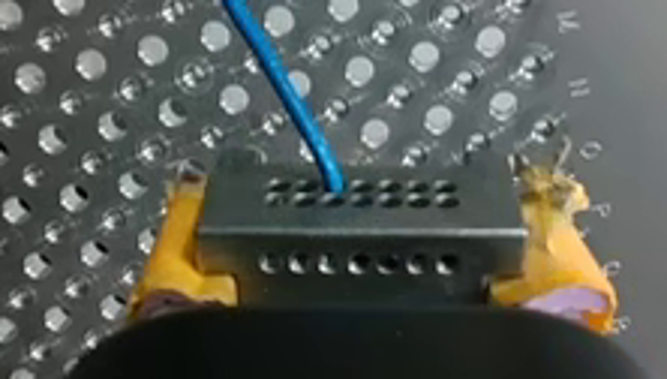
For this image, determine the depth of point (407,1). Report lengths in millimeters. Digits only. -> 261
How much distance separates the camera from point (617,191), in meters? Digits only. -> 0.274
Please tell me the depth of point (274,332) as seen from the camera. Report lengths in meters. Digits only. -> 0.086
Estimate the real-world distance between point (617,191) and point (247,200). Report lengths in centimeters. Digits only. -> 18.2
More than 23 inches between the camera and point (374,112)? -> nope
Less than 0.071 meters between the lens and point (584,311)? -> nope
